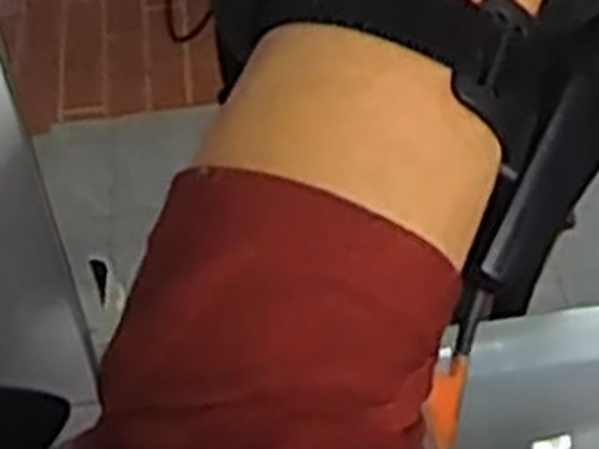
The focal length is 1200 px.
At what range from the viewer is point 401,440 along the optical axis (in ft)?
0.951

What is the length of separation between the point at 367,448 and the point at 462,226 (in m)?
0.067

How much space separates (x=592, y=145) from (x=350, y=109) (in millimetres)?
681

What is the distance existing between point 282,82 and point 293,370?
0.251 feet

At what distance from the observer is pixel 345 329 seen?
10.85 inches

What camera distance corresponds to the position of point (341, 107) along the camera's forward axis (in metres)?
0.292

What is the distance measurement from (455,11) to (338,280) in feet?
0.266

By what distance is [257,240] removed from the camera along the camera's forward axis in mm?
280

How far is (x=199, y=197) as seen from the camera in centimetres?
29.3

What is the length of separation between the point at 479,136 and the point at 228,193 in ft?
0.225

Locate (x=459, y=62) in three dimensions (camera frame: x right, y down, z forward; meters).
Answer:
(0.041, -0.042, 0.307)

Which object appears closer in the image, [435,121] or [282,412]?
[282,412]

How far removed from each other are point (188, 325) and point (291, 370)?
26mm

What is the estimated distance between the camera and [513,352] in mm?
1610

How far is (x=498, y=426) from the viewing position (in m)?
1.645

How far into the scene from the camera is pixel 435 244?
298mm

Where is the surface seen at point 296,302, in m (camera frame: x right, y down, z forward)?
(0.000, 0.017, 0.274)

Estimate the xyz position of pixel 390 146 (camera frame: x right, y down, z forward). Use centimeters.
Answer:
(2.2, -1.9, 28.8)

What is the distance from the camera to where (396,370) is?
289 millimetres
